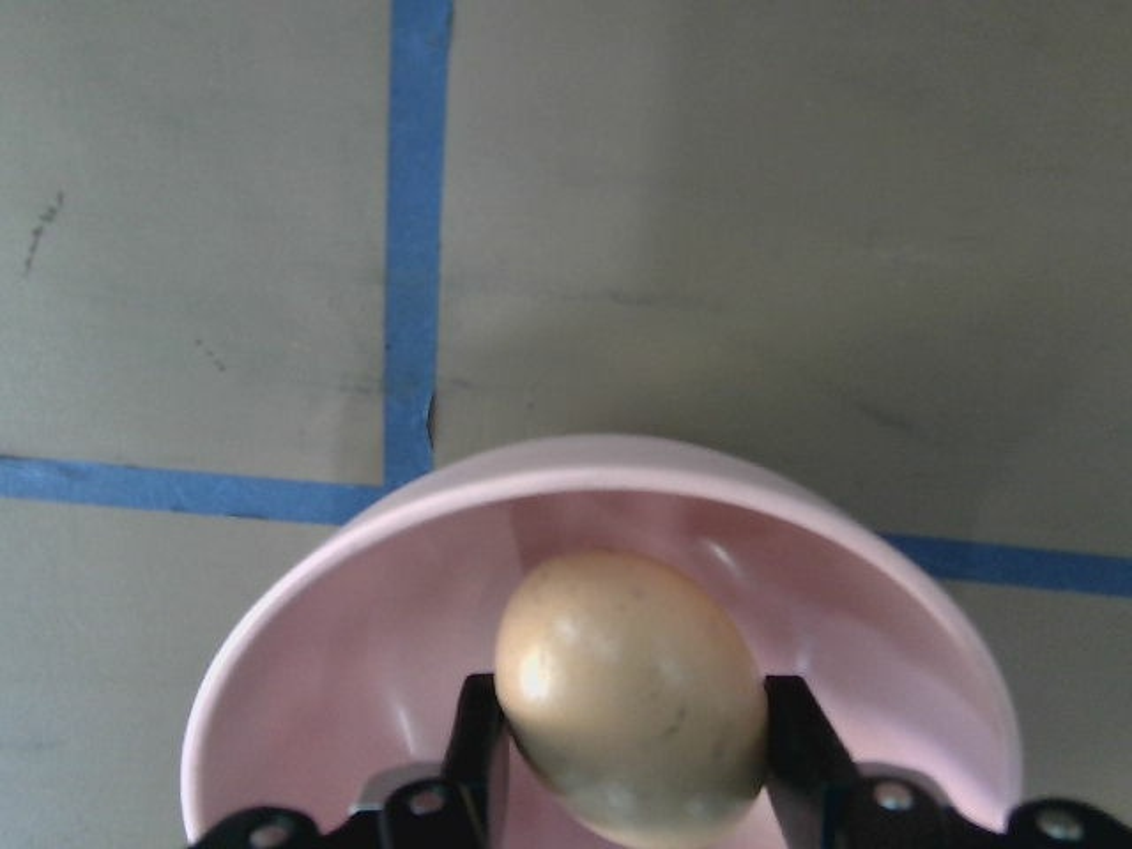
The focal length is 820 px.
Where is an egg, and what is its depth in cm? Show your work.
Pixel: (630, 690)
Opposite edges: (499, 699), (764, 699)
Span in the image = 764 − 499 = 265 px
True span ≈ 4.5 cm
Depth = focal length × true span ÷ span in the image = 820 × 4.5 ÷ 265 = 13.9 cm
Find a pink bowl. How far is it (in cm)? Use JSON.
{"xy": [331, 685], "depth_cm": 15.3}
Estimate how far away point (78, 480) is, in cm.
17.0
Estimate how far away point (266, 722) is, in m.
0.139
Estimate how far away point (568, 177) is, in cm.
14.8
